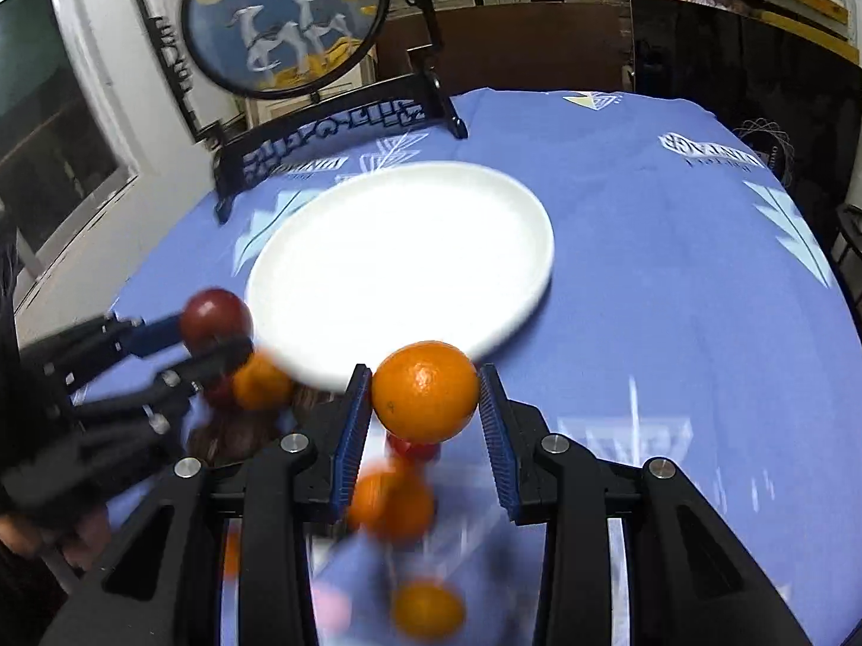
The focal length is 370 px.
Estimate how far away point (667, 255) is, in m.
0.258
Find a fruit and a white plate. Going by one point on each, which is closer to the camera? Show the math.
Fruit: at (425, 388), depth ~ 10.7 cm
White plate: at (406, 254), depth ~ 32.0 cm
Depths: 10.7 < 32.0
Closer: fruit
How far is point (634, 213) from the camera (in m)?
0.301
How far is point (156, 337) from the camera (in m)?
0.155
